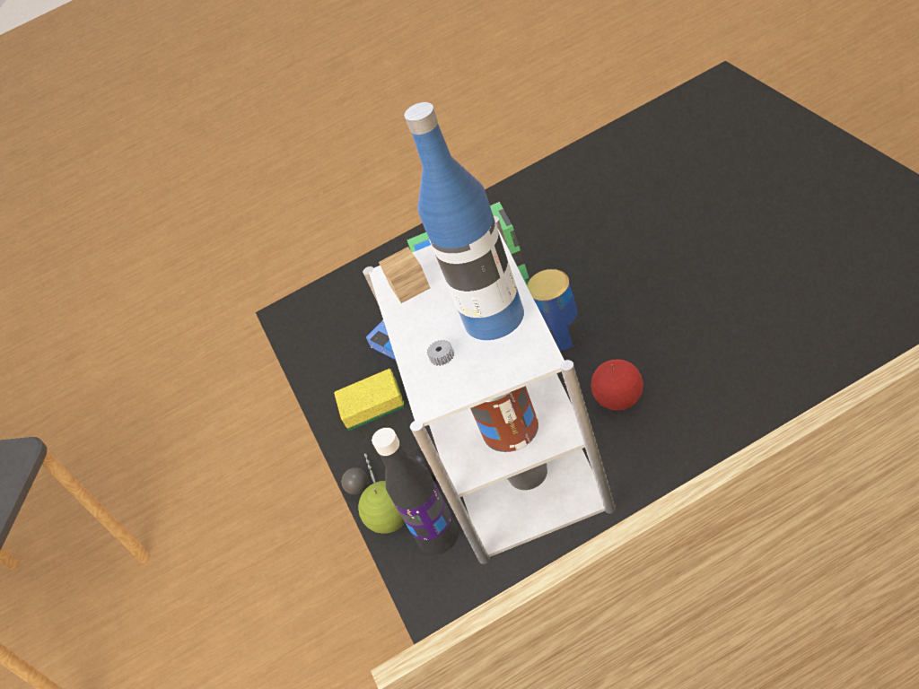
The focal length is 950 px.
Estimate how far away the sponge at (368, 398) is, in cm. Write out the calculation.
Physical size ≈ 6.9 cm
Edge pixels: (360, 380), (377, 418)
Apparent size = √((377 − 360)² + (418 − 380)²) = 42 px
Depth = focal length × physical size ÷ apparent size = 950 × 6.9 ÷ 42 = 156.1 cm
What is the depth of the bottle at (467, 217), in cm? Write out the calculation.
Physical size ≈ 7.4 cm
Edge pixels: (426, 231), (491, 210)
Apparent size = √((491 − 426)² + (231 − 210)²) = 68 px
Depth = focal length × physical size ÷ apparent size = 950 × 7.4 ÷ 68 = 103.4 cm
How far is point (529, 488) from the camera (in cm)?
132.6
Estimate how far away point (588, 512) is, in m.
1.278
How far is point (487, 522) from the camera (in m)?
1.312
